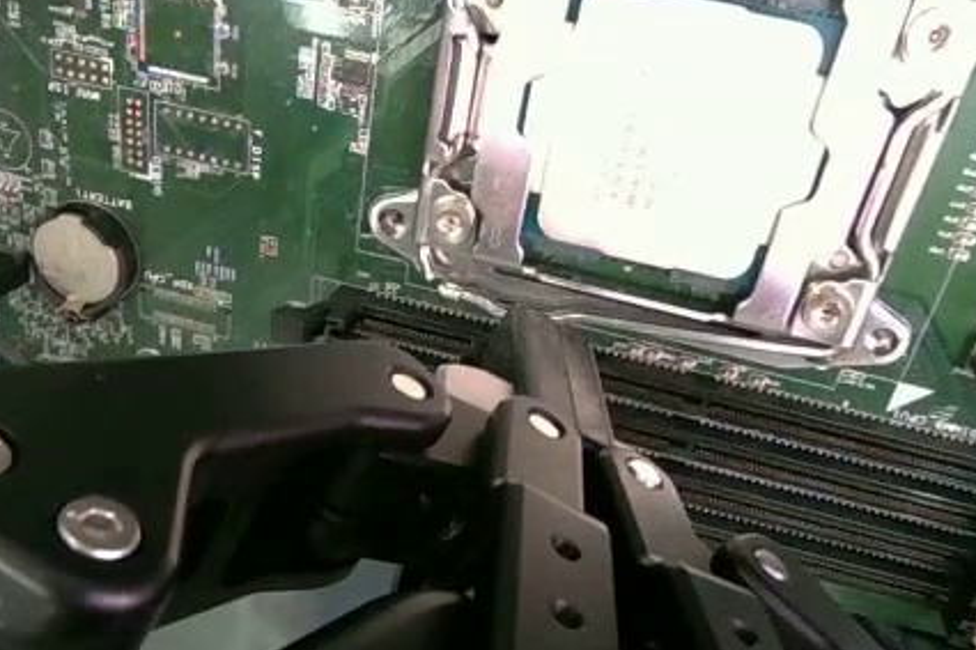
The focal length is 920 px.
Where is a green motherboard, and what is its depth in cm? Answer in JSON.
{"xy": [230, 97], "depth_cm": 17.2}
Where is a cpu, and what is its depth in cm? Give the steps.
Position in the image: (676, 115)
Edge pixels: (535, 98), (818, 166)
Apparent size = √((818 - 535)² + (166 - 98)²) = 291 px
Physical size ≈ 4.8 cm
Distance from the camera = focal length × physical size / apparent size = 920 × 4.8 / 291 = 15.2 cm
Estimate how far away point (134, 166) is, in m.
0.18
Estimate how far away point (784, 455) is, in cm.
18.1
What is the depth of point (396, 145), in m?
0.17
